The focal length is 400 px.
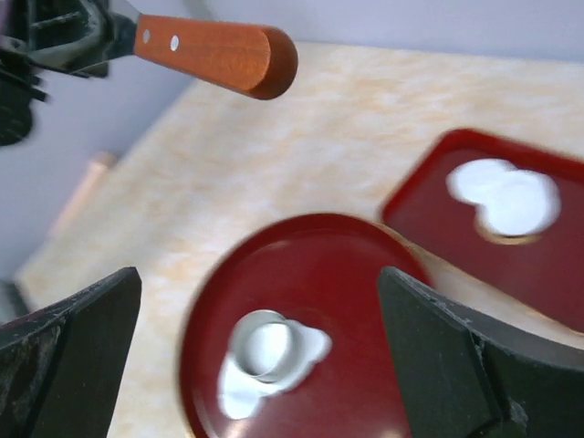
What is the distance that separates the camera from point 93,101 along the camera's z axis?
2.631ft

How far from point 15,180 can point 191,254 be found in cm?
44.5

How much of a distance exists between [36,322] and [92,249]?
67.6 centimetres

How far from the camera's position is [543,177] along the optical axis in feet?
1.427

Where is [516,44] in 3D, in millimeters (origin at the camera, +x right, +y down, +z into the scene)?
(291, -227, 525)

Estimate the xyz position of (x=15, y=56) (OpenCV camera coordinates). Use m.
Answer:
(-0.249, -0.146, 0.338)

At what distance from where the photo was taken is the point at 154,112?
2.976ft

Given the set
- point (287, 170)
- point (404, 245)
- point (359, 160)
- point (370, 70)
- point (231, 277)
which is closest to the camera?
point (404, 245)

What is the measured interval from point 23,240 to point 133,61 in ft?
1.465

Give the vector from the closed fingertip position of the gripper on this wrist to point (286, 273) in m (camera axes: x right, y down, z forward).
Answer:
(0.005, 0.046, 0.345)

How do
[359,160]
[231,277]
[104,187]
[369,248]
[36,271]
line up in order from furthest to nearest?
[104,187] → [36,271] → [359,160] → [231,277] → [369,248]

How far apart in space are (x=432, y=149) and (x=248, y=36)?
40.3cm

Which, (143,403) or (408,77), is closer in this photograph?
(143,403)

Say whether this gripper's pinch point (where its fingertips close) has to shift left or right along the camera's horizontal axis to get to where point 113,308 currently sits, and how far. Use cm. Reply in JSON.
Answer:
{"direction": "left", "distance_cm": 4.2}

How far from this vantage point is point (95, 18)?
0.817 feet

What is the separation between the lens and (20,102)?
0.358 meters

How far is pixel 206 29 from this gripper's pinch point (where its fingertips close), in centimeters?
10.3

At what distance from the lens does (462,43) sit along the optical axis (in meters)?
0.573

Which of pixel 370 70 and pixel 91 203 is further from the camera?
pixel 91 203

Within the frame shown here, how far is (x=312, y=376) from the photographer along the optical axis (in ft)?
1.339

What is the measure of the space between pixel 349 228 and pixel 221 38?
355 mm

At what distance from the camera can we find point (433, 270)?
0.426 metres

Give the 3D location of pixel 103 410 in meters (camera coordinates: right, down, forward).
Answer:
(-0.055, 0.056, 0.110)

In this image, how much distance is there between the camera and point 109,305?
0.371 ft

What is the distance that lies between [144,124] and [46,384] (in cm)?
90.6

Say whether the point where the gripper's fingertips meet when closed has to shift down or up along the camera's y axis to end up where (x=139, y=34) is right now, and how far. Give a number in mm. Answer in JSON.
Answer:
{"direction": "up", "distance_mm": 121}

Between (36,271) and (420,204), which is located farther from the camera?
(36,271)
